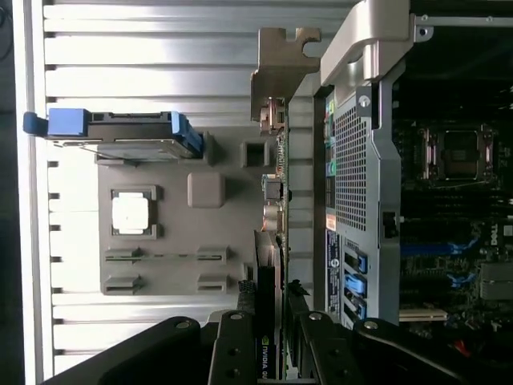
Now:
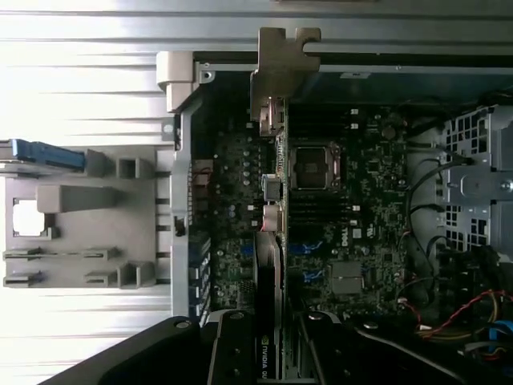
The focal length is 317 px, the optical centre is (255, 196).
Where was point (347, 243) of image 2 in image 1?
[497, 242]
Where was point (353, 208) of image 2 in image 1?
[509, 201]
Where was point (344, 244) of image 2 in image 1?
[493, 242]
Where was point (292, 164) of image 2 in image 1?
[439, 151]
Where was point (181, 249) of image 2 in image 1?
[393, 252]
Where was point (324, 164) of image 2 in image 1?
[475, 150]
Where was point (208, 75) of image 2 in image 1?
[423, 32]
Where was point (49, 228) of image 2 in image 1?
[153, 225]
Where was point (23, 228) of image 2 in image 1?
[123, 226]
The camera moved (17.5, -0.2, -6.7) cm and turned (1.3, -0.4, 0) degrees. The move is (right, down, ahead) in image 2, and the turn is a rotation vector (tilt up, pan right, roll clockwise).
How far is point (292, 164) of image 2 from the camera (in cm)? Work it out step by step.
In image 1: (439, 151)
Lens distortion: small
Corrected for the turn = (439, 151) rotated by (-1.3, 0.4, 0) degrees = (441, 158)
Shift in x = 441 - 292 = 149 px
Pixels from centre = 441 - 255 = 186 px
Depth = (focal length * move right - pixels from centre * move ahead) / shift = (317 * 17.5 - 186 * (-6.7)) / 149 = (5547.5 - (-1246.2)) / 149 = 6793.7 / 149 = 45.6 cm
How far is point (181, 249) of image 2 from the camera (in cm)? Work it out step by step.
In image 1: (393, 252)
Lens distortion: small
Corrected for the turn = (393, 252) rotated by (-1.3, 0.4, 0) degrees = (396, 260)
Shift in x = 396 - 181 = 215 px
Pixels from centre = 396 - 255 = 141 px
Depth = (focal length * move right - pixels from centre * move ahead) / shift = (317 * 17.5 - 141 * (-6.7)) / 215 = (5547.5 - (-944.7)) / 215 = 6492.2 / 215 = 30.2 cm
